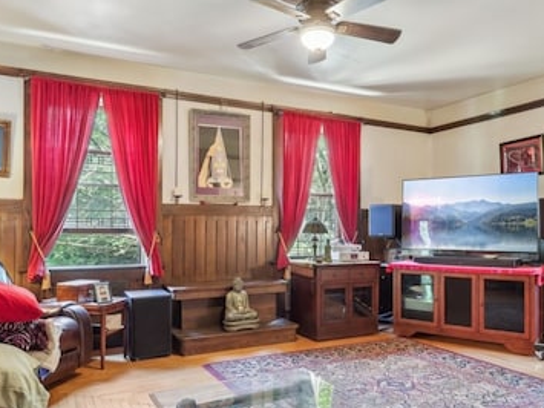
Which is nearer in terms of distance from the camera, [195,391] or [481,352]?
[195,391]

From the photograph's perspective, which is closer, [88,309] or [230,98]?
[88,309]

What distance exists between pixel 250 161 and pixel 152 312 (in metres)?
2.01

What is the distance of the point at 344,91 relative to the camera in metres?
5.65

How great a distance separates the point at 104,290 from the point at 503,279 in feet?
12.2

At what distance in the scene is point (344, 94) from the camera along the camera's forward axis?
579 cm

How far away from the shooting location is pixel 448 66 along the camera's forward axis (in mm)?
4827

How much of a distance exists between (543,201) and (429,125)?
2.47 m

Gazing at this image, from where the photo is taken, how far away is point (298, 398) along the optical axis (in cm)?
225

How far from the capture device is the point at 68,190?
4.39 m

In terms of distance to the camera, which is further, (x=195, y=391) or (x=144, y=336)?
(x=144, y=336)

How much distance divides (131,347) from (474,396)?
2833 millimetres

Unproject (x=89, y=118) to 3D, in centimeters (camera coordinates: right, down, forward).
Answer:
(-174, -80, 455)

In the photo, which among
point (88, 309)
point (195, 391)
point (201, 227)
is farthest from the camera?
point (201, 227)

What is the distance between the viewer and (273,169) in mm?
5437

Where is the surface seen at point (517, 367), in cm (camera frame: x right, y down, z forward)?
(208, 138, 382)

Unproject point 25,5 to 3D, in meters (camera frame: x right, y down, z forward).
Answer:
(-1.80, -1.45, 3.55)

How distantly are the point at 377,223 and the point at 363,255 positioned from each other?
506 millimetres

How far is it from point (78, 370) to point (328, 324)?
2.45 metres

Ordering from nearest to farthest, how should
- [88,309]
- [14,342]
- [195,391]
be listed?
[14,342] → [195,391] → [88,309]

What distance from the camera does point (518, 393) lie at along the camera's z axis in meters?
3.18

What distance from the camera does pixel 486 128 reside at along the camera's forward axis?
5.79 meters

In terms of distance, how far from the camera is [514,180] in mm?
4588
